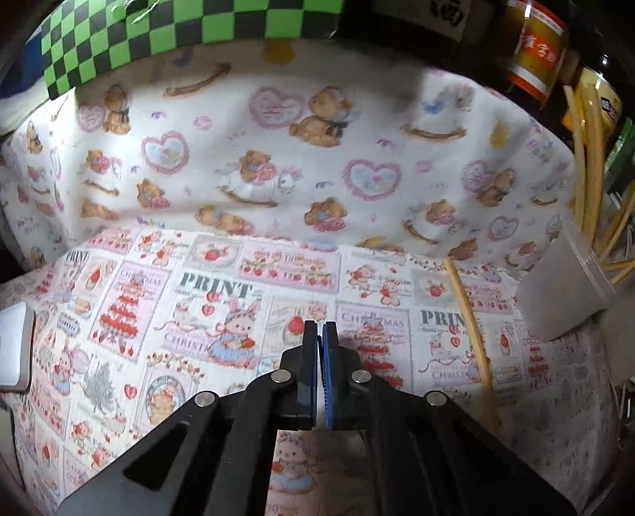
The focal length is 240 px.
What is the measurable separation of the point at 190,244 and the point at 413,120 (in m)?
0.180

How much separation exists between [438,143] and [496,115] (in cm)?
4.5

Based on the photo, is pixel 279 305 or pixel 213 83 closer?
pixel 213 83

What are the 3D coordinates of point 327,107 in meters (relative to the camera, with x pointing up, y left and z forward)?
(0.082, -0.006, 0.108)

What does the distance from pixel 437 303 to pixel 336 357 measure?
0.398 feet

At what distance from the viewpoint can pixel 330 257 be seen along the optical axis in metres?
0.189

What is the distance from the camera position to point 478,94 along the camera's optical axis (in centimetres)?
8.8

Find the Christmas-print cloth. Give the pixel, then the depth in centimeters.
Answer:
[199, 318], 14.5 centimeters

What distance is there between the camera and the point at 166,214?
0.167 metres

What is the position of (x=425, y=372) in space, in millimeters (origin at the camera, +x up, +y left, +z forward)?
(-72, -73, 140)

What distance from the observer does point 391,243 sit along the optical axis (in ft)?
0.635

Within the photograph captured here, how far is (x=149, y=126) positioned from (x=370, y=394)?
0.580 feet

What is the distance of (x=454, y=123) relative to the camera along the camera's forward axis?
0.347 ft

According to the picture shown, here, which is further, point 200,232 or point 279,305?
point 200,232

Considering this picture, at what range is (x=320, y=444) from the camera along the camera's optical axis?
0.357 feet

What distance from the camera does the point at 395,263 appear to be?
0.193 meters

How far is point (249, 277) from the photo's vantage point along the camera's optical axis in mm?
168

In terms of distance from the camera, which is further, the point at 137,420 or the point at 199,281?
the point at 199,281
